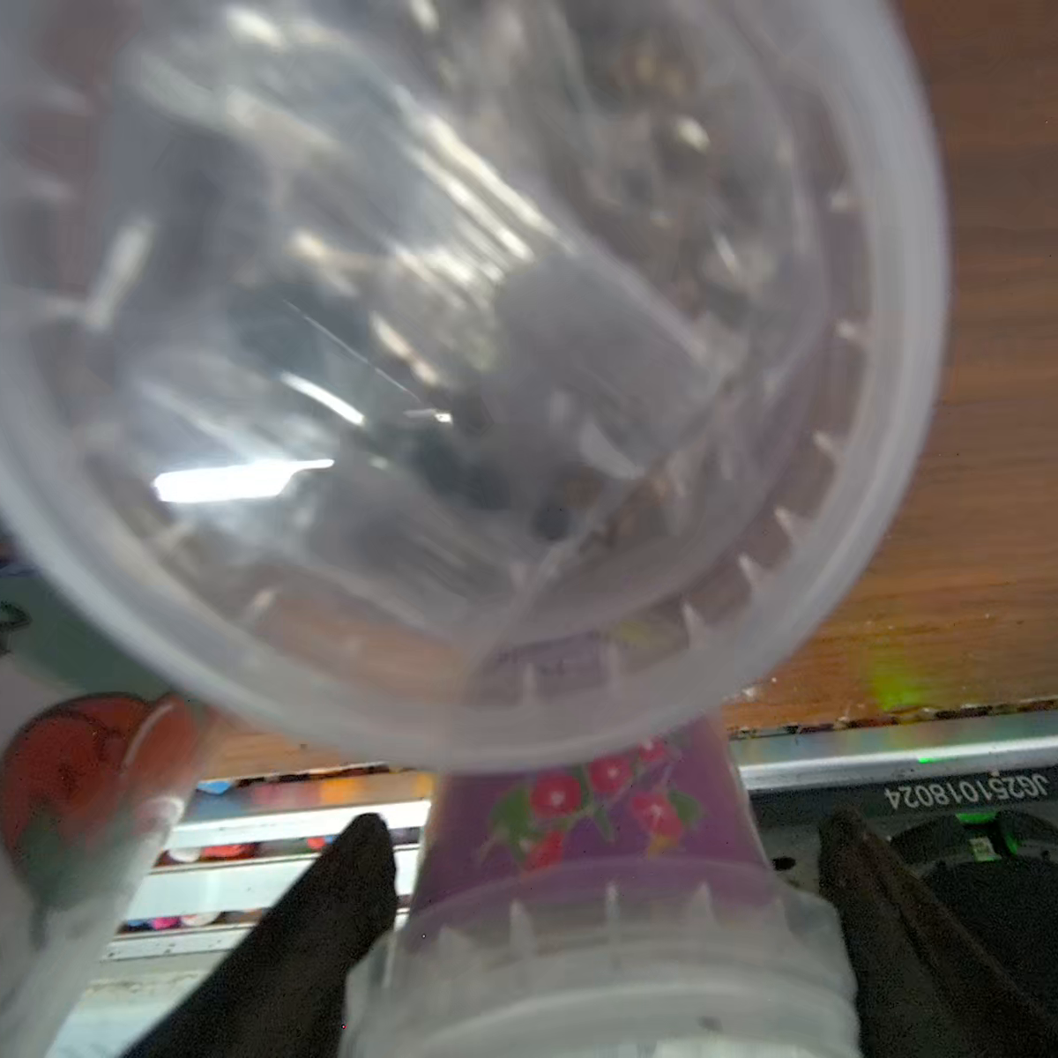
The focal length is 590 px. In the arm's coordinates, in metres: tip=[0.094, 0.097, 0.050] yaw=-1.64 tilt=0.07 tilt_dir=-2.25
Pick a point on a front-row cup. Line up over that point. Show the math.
Front-row cup: pixel (607, 927)
Going straight down, the gripper lands at: (589, 646)
Gap right in the image ≈ -0.001 m
Gap up in the image ≈ 0.023 m (as if seen from straight overhead; perspective puts the point's pixel below the landing spot)
Image right, in the arm's axes = (cos(yaw), sin(yaw)) = (cos(-1.64), sin(-1.64)) = (-0.069, -0.998)
Image up, in the arm's axes = (-sin(yaw), cos(yaw)) = (0.998, -0.069)
Move = gap right × image right + gap up × image up = -0.001 × (-0.069, -0.998) + 0.023 × (0.998, -0.069) = (0.023, -0.001) m
Target = tip + move = (0.094, 0.097) + (0.023, -0.001) = (0.117, 0.096) m
Length of the move = √(0.023² + (-0.001)²) = 0.023 m
Lined up before the move (within 0.02 m)? 0.023 ≥ 0.02, so no
